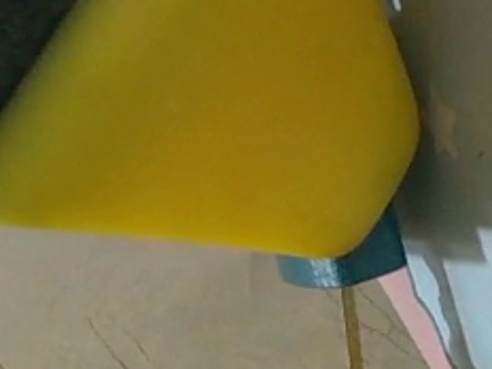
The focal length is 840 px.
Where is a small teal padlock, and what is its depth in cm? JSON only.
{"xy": [348, 264], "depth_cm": 7.8}
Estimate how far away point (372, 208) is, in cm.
7.4
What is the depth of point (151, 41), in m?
0.048
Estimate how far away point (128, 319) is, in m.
0.160
